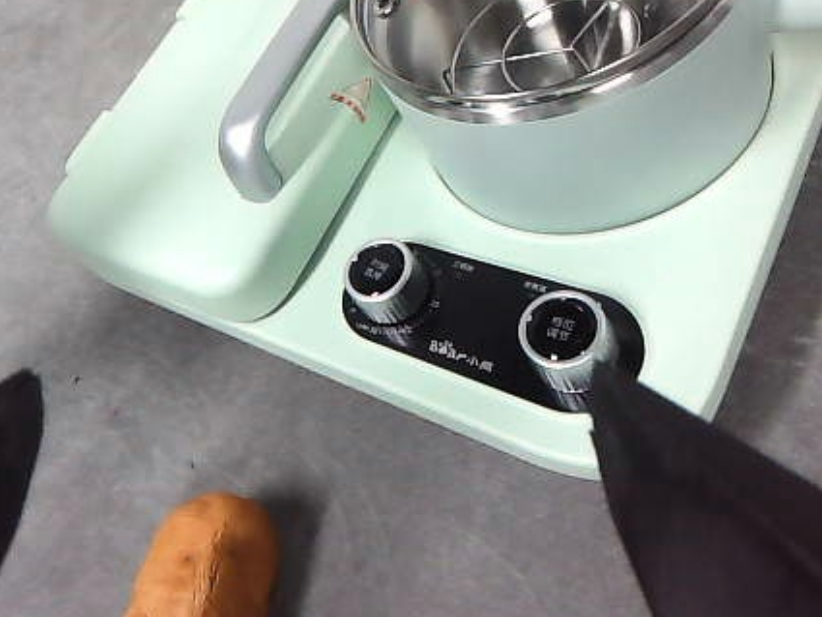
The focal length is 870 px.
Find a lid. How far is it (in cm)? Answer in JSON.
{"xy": [521, 39], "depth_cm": 39.3}
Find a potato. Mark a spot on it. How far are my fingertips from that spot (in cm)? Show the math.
Where the fingertips would meet: at (322, 396), depth ≈ 12.3 cm
Potato: at (211, 561), depth ≈ 36.7 cm
Ahead = object depth - fingertip depth = 36.7 - 12.3 = 24.4 cm
Right of the fingertips ≈ -4.4 cm
Down from the fingertips ≈ 12.8 cm
Total distance = √(ahead² + right² + down²) = √(24.4² + (-4.4)² + 12.8²) = 27.9 cm
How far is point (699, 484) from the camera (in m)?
0.092
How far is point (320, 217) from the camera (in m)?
0.420
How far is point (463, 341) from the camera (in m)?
0.360
